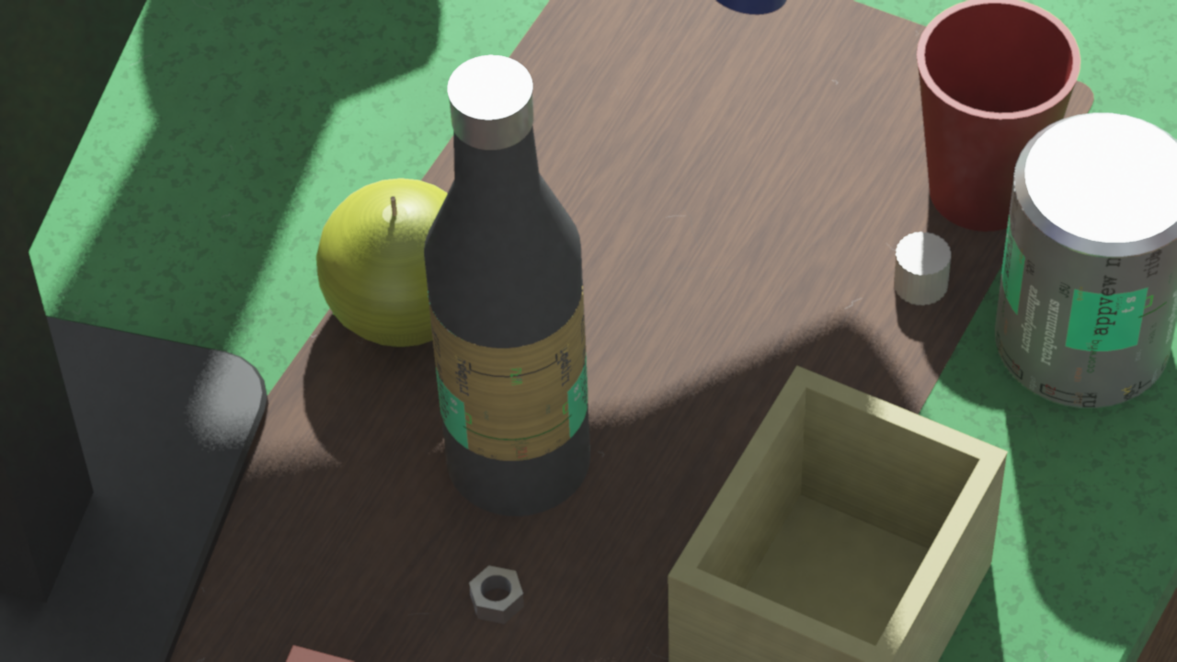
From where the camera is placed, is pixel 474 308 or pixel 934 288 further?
pixel 934 288

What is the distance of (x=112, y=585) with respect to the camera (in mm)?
1265

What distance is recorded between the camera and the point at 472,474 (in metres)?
1.28

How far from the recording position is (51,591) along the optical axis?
126.4cm

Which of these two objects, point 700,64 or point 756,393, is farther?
point 700,64

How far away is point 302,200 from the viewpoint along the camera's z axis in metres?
1.40

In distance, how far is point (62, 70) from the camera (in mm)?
1239

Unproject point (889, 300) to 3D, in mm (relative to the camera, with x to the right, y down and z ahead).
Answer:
(129, -13, 1354)

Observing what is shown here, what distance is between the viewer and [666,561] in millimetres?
1277

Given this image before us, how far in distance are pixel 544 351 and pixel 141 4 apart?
0.25m

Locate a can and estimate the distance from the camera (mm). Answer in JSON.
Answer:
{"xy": [1091, 261], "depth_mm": 1236}

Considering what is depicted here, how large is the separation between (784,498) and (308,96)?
316 millimetres

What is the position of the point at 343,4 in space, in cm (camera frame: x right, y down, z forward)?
(-11.4, -15.2, 146.7)

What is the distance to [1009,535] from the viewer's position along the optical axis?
1.28m

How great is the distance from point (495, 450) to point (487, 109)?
0.19m

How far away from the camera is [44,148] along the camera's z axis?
123.7 centimetres

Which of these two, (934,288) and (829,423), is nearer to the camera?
(829,423)

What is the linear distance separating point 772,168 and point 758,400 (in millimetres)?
127

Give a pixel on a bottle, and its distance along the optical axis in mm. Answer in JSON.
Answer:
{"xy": [507, 305], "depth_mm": 1181}
